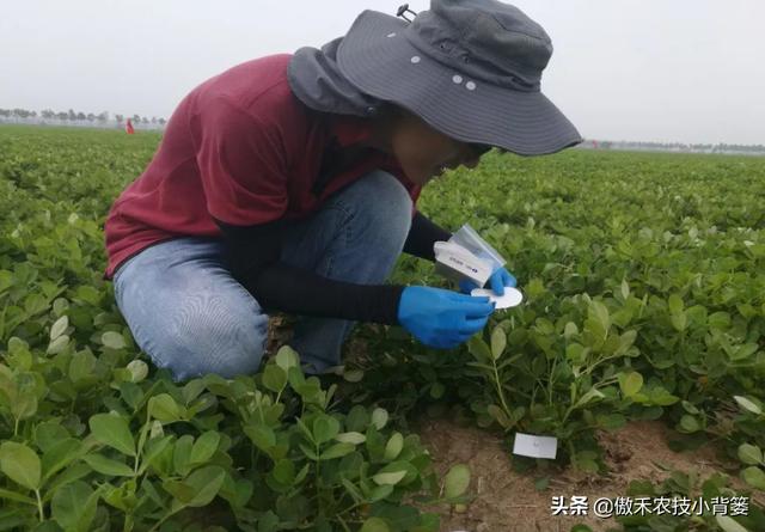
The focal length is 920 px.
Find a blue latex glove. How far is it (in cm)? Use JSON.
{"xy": [442, 316], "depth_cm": 139.3}
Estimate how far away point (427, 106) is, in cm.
122.8
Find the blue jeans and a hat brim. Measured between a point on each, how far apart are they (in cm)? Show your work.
Blue jeans: pixel (228, 316), depth ≈ 141.2 cm
Hat brim: pixel (450, 96), depth ≈ 123.9 cm
Gap in the image plane ≈ 44.5 cm
Depth gap = 141.2 − 123.9 = 17.3 cm
Straight-line distance = √(gap in the image plane² + depth gap²) = √(44.5² + 17.3²) = 47.7 cm
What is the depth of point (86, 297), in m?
1.587
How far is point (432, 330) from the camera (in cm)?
140.6
